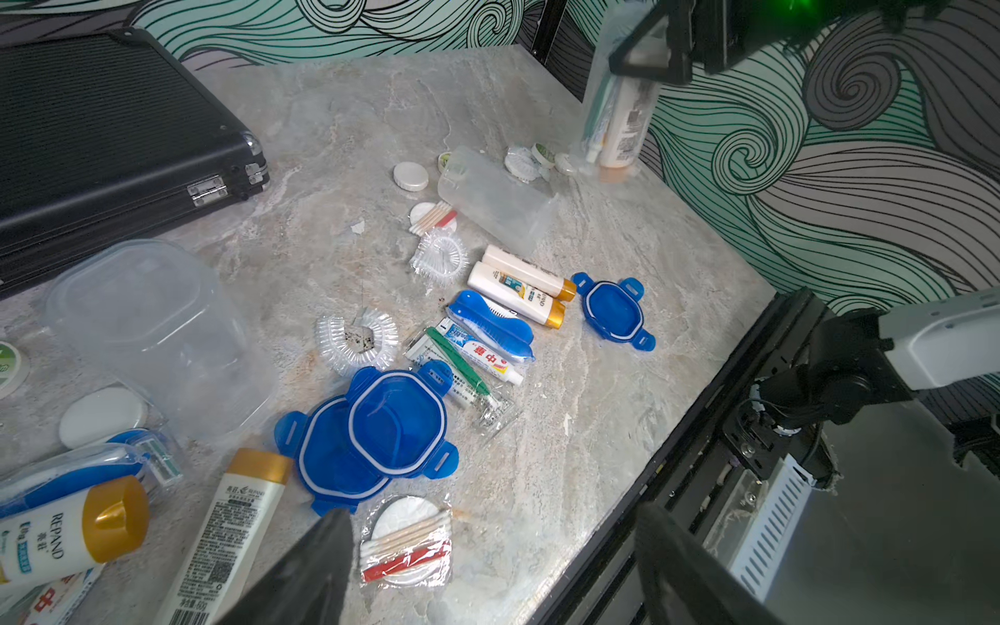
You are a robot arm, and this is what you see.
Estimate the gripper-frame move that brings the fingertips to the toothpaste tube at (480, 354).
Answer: You'd move 0.5 inches to the left, 4.3 inches down and 9.7 inches forward.
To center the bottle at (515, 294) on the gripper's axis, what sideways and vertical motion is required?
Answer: To line the gripper up with the bottle at (515, 294) in its own frame, it should move 1.1 inches to the right and 2.8 inches down.
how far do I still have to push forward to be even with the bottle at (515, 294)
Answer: About 12.2 inches, forward only.
